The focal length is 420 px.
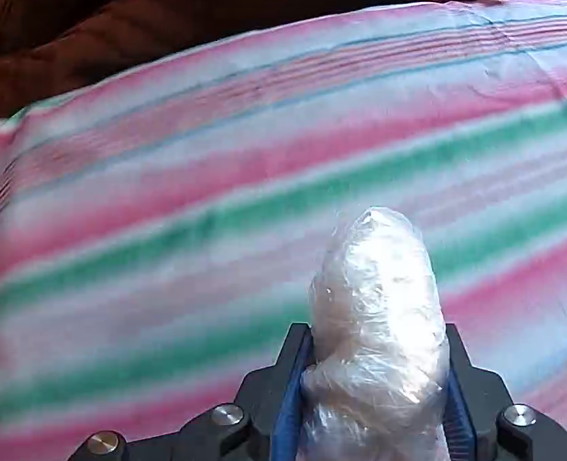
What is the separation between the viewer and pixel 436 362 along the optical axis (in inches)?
3.57

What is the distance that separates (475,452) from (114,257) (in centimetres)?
14.4

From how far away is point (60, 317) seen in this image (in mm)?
151

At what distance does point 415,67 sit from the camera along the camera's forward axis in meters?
0.195

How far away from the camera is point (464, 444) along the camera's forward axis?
69 millimetres

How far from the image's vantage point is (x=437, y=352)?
92mm

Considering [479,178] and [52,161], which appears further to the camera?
[52,161]

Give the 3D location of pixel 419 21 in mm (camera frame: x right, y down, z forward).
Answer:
(75, -123, 216)

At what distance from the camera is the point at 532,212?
5.83 inches

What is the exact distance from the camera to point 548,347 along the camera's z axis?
0.399 feet

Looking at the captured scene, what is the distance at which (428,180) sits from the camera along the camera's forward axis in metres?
0.161

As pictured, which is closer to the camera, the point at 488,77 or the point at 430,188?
the point at 430,188

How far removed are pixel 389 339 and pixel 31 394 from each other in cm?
13.9

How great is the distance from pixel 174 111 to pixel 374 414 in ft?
0.544

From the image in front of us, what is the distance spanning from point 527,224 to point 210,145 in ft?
0.452

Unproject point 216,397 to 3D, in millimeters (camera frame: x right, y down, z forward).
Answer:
(-24, 54, 130)

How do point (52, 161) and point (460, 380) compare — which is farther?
point (52, 161)
